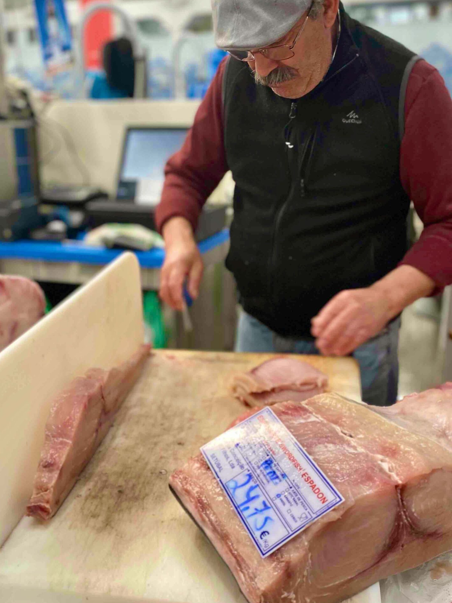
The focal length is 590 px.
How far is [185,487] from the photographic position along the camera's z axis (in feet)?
3.26

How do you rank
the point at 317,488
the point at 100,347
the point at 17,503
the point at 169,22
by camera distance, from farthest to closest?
1. the point at 169,22
2. the point at 100,347
3. the point at 17,503
4. the point at 317,488

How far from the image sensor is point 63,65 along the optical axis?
3.90 m

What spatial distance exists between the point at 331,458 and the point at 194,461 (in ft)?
0.79

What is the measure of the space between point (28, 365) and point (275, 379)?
648mm

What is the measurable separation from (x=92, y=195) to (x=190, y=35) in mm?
2629

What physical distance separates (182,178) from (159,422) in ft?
3.03

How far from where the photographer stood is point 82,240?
332 cm

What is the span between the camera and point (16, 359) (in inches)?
41.7

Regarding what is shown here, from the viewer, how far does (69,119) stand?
13.1ft

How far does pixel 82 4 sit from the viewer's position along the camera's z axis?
10.3m

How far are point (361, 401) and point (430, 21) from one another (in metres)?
10.2

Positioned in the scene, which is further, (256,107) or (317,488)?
(256,107)

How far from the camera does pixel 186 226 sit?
190cm

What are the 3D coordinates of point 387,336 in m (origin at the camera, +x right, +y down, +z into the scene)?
(0.51, 0.11, 1.88)

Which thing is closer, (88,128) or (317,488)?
(317,488)

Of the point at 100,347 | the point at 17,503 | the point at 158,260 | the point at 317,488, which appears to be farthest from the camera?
the point at 158,260

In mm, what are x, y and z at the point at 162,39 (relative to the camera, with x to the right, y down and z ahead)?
(-1197, -4958, 11226)

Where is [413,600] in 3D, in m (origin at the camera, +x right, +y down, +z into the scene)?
(0.30, 0.48, 0.94)

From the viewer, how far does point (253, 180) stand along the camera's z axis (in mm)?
1734

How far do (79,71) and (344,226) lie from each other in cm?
346

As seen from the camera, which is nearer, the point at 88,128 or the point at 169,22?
the point at 88,128

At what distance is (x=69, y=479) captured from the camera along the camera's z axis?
1.13m
